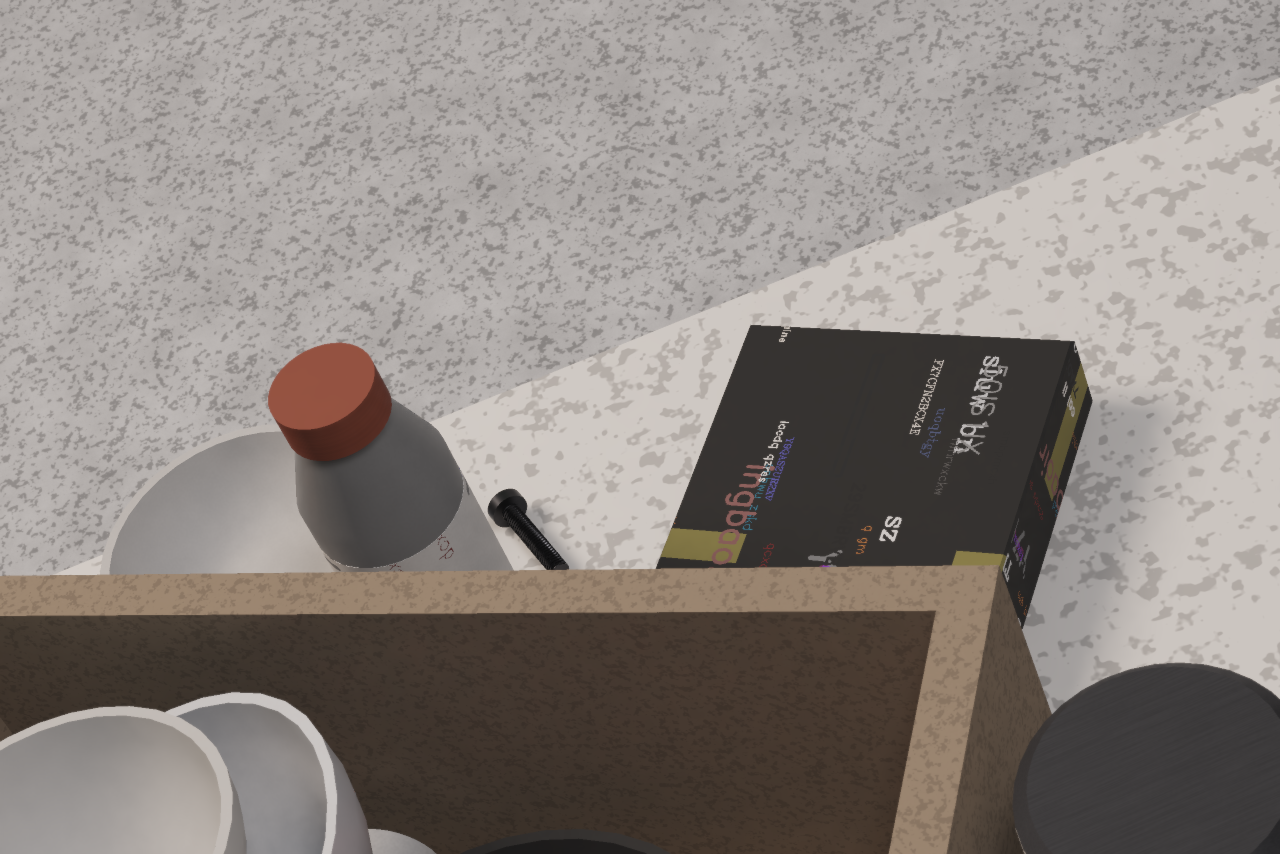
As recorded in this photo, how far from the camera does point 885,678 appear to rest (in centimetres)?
78.6

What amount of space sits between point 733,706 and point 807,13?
1.526 metres

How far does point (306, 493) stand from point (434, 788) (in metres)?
0.086

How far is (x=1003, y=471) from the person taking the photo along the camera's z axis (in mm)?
903

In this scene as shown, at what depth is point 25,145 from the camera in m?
2.458

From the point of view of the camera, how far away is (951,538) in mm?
893

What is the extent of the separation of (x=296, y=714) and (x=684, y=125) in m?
1.480

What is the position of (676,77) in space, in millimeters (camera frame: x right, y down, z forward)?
(25, -243, 2288)

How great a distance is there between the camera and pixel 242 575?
2.736 ft

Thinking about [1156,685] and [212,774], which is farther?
[212,774]

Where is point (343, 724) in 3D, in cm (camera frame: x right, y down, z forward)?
(-7.7, 7.7, 85.6)

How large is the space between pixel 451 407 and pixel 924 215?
0.332 meters

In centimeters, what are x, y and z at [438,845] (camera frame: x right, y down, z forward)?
(-5.5, 11.4, 89.5)

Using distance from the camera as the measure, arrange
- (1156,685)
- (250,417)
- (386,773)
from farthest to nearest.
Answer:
(250,417)
(386,773)
(1156,685)

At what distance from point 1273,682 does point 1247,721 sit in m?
0.157

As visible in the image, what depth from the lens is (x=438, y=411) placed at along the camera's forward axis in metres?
2.145

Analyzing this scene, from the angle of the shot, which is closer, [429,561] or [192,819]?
[192,819]

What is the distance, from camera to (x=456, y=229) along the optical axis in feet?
7.395

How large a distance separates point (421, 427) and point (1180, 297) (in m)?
0.234

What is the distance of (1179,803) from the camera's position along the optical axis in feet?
2.310

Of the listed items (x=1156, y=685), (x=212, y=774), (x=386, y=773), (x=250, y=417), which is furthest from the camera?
(x=250, y=417)

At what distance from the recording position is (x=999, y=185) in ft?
6.973

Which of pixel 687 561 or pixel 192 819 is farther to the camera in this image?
pixel 687 561
